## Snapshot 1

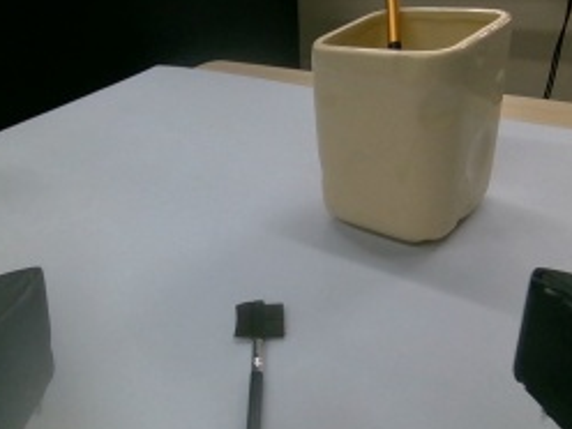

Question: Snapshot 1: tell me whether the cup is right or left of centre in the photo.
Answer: Right

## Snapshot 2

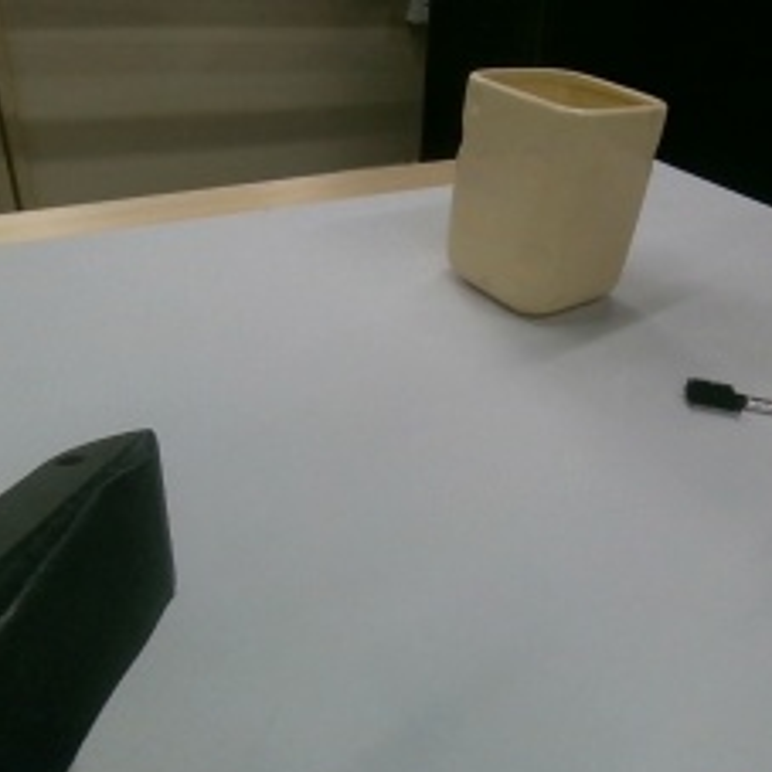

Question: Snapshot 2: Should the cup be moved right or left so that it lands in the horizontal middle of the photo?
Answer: Left

